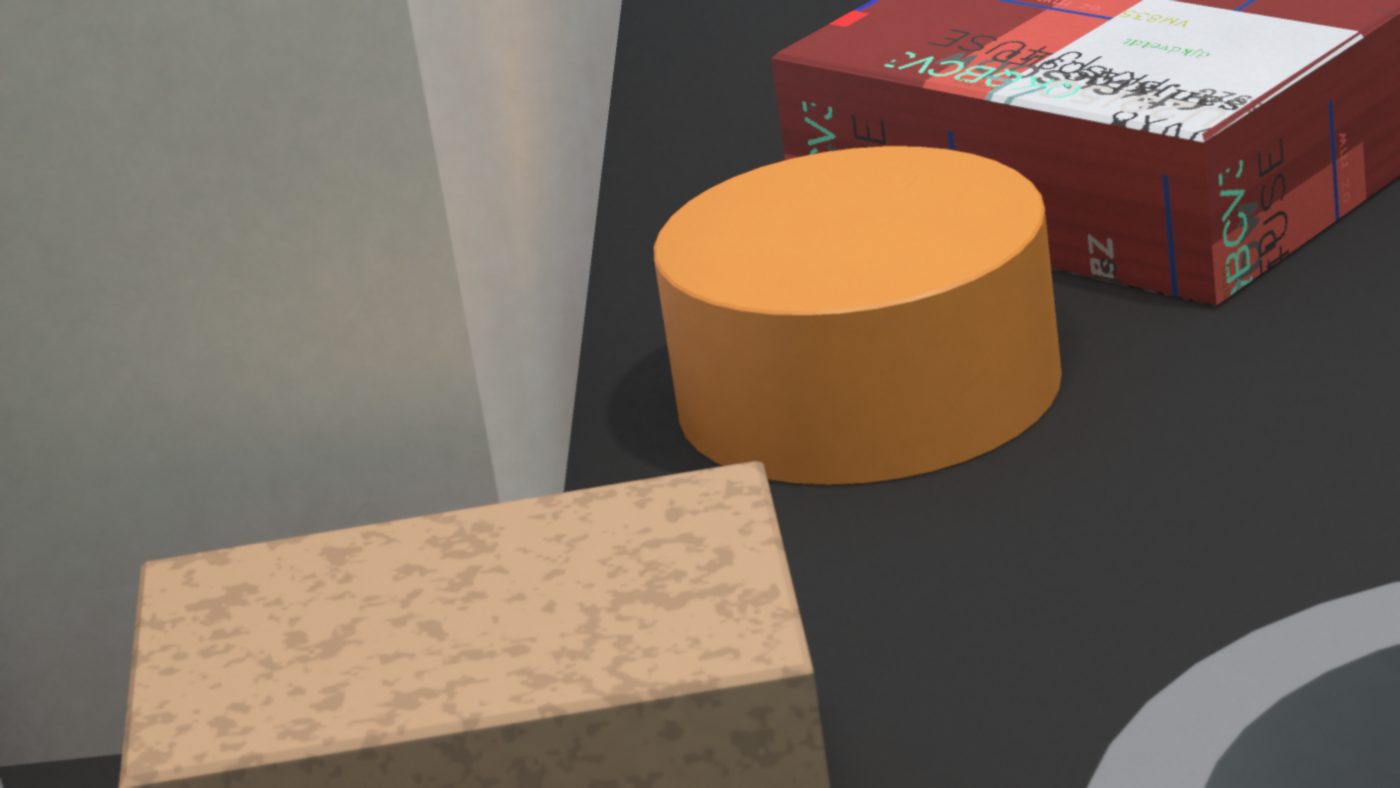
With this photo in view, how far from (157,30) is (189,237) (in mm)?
25

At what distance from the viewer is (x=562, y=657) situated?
36.7 cm

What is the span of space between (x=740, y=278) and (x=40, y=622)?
0.105 m

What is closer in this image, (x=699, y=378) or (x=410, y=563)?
(x=410, y=563)

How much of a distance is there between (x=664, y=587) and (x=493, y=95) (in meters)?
0.099

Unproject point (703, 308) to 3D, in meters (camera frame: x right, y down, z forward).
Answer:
(0.000, -0.011, 0.469)

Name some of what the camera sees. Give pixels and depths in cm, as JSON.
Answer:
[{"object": "cylinder", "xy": [860, 314], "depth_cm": 45.9}]

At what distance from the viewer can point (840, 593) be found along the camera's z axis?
0.446 m

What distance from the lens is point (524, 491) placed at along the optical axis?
441mm

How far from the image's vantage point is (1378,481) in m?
0.453

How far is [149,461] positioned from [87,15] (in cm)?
5.6

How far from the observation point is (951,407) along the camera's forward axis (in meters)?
0.468

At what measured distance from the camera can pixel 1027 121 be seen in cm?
51.2

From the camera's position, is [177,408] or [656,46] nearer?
[177,408]

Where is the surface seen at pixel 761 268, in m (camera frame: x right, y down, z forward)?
(0.008, -0.017, 0.474)

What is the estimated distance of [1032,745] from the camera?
40.9cm

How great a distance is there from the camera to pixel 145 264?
405 millimetres

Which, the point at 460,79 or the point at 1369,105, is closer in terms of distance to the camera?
the point at 460,79
